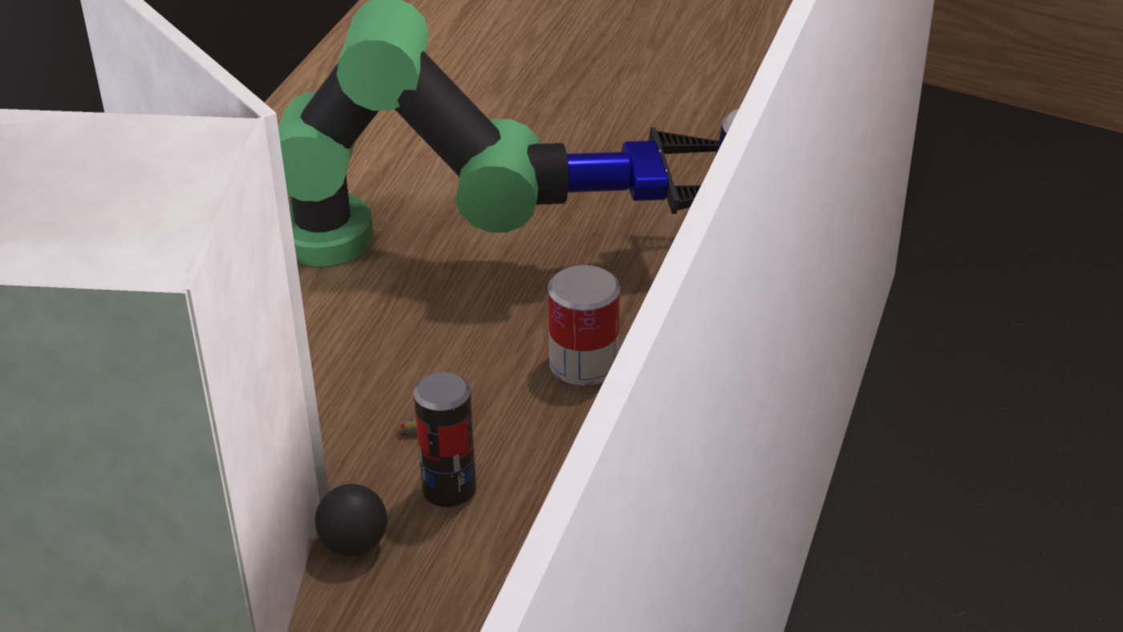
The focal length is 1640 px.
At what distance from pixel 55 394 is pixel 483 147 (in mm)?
663

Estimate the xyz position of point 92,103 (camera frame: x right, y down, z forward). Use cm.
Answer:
(-104.5, -47.5, 366.0)

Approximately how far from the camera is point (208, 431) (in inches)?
47.85

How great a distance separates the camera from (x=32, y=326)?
3.824 feet

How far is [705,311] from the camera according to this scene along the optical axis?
4.334ft

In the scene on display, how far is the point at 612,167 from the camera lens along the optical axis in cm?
178.9

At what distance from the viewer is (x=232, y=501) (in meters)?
1.27

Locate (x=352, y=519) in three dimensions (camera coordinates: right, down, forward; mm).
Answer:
(-191, 186, 1499)

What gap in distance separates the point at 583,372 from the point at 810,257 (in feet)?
1.12

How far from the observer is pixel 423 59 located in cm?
175.7

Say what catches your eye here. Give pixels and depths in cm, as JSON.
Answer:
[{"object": "ball", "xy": [350, 520], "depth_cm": 149.9}]

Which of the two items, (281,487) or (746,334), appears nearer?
(281,487)

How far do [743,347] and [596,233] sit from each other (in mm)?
437

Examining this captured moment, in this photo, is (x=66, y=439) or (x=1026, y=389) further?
(x=1026, y=389)

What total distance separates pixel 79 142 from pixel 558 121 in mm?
936

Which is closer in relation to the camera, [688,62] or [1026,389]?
[688,62]

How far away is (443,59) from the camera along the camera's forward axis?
7.431 feet

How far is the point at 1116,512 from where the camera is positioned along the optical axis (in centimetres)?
263.6
